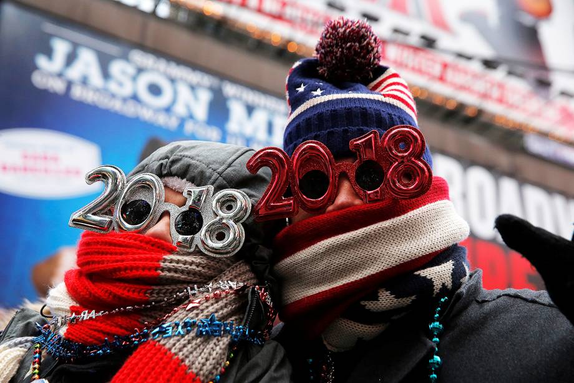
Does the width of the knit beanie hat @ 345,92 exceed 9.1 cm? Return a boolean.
True
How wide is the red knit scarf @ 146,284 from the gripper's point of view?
~17.6 cm
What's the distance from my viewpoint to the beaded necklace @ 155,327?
~70.2 cm
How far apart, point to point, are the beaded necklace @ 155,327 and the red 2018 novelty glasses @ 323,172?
~23.5 cm
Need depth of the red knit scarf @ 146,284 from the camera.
~71.4 cm
